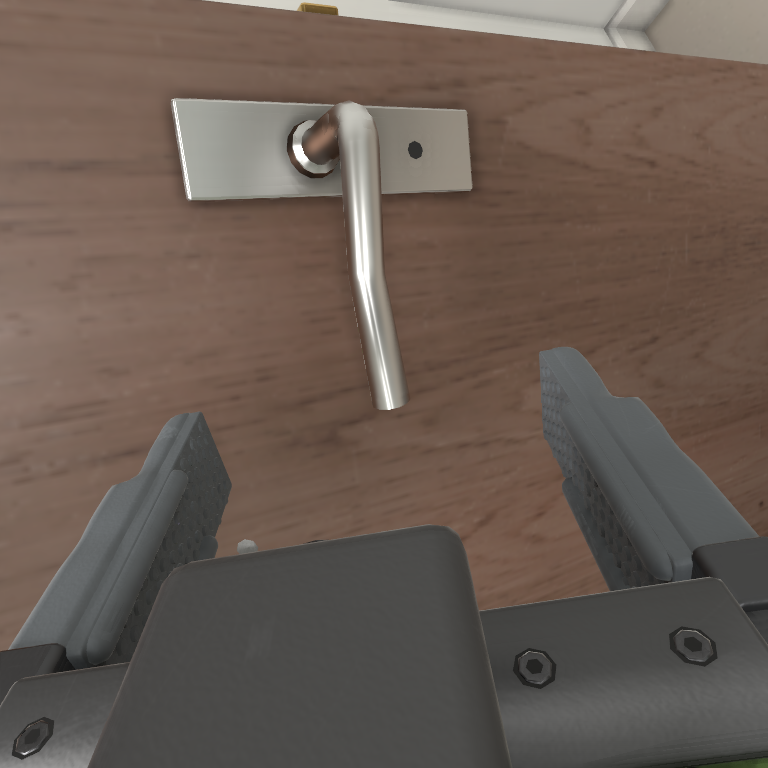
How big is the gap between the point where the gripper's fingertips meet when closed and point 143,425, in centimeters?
13.5

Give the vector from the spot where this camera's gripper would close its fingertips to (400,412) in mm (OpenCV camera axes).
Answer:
(11, 5, 142)

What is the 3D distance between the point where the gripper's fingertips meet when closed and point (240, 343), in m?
0.12

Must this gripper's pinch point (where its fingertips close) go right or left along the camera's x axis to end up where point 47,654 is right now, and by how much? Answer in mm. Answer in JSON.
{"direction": "left", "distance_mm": 52}

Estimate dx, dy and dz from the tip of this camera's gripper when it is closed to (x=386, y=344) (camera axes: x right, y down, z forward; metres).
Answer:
(0.003, -0.027, 0.062)

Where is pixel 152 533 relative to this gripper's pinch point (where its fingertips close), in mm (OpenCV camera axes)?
(-46, 20, -45)

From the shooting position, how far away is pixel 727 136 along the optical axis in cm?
39.0

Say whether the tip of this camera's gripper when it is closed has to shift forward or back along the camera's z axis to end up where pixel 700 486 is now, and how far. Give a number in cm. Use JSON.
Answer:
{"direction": "back", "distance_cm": 6.4}

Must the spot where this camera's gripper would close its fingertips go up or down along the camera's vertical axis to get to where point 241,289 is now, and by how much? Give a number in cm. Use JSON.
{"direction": "up", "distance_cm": 5.5}

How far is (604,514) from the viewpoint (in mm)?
114

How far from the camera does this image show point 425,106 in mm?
283

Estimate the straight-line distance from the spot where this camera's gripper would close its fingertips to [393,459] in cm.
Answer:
14.7

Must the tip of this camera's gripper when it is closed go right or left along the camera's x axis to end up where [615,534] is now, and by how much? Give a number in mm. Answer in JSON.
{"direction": "right", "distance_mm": 49}

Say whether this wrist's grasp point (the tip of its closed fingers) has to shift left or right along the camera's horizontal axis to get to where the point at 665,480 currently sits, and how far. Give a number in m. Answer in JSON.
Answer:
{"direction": "right", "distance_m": 0.052}

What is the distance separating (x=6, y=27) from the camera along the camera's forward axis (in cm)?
20.4

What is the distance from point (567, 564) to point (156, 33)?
14.87 inches

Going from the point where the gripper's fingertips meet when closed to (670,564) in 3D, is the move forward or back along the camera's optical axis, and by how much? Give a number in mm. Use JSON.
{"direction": "back", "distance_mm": 74}

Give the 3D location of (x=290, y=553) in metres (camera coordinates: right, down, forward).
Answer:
(-0.009, 0.017, 0.055)

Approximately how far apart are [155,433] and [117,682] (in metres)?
0.19

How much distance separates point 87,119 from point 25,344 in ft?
0.31
